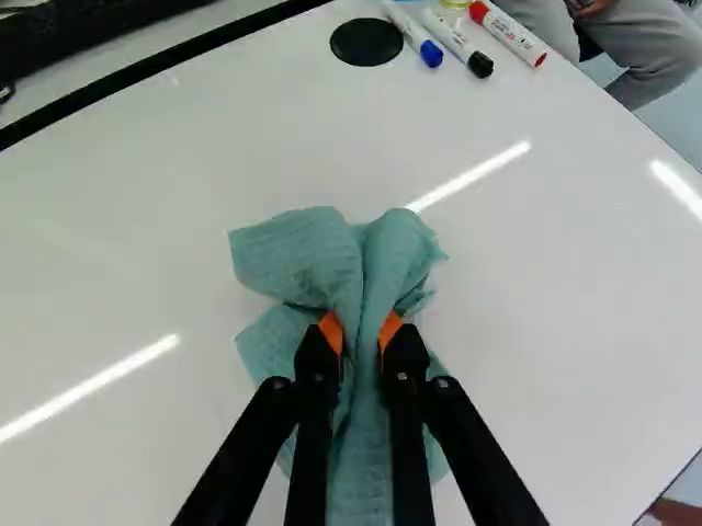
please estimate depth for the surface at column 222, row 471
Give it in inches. Its depth is about 3.5 in.
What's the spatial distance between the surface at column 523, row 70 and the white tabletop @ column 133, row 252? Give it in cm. Straight line: 45.7 cm.
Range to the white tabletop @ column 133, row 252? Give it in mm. It's 233 mm away.
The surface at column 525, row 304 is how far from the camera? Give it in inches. I'd say 8.5 in.
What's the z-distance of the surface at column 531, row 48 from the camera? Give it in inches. Approximately 11.6 in.
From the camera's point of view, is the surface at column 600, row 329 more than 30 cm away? No.
